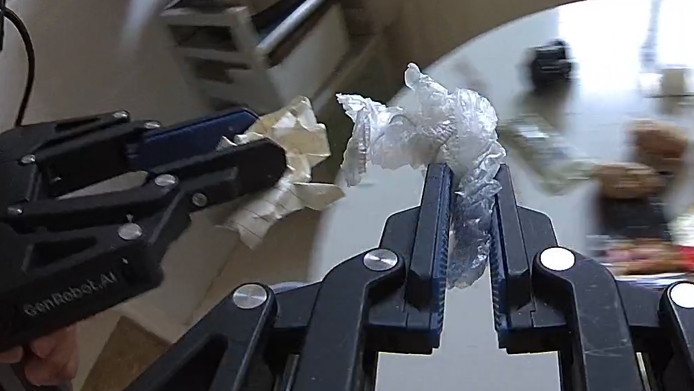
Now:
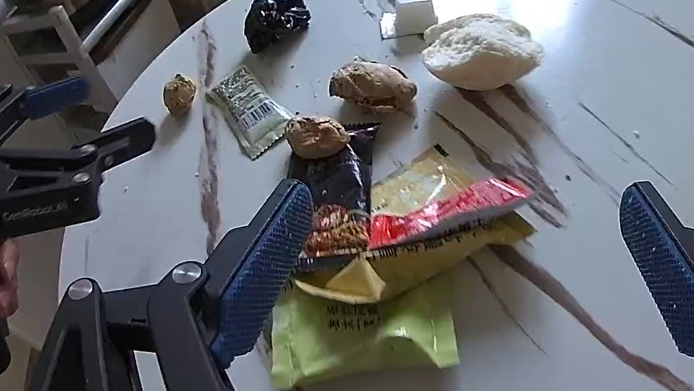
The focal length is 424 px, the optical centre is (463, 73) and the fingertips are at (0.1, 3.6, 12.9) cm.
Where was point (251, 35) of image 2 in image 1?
[535, 80]
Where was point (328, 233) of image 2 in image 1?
[649, 260]
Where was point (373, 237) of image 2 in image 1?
[691, 263]
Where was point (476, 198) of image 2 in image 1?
out of view
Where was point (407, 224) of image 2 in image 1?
out of view
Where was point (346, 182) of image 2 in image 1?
[657, 219]
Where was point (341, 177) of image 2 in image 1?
[652, 215]
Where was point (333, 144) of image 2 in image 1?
[646, 187]
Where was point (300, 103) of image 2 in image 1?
[593, 147]
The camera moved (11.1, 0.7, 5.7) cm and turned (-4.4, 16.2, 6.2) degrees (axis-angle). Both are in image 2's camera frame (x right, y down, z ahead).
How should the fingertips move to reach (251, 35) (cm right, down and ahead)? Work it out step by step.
Match in image 1: (535, 80)
Lens distortion: too large to triangulate
Depth by eye ≈ 27.2 cm
Right of the camera ≈ -15.0 cm
Down from the camera ≈ -2.7 cm
From the fingertips = (right, down, depth) - fingertips = (-15.0, -2.7, 27.2) - (0.1, 3.6, 12.9) = (-15.1, -6.3, 14.3) cm
Between the fingers? no
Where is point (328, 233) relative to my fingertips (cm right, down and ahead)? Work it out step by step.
Match in image 1: (649, 260)
Lens distortion: too large to triangulate
Depth by eye ≈ 16.9 cm
Right of the camera ≈ -5.9 cm
Down from the camera ≈ 7.0 cm
From the fingertips = (right, down, depth) - fingertips = (-5.9, 7.0, 16.9) - (0.1, 3.6, 12.9) = (-6.0, 3.4, 4.0) cm
Between the fingers? no
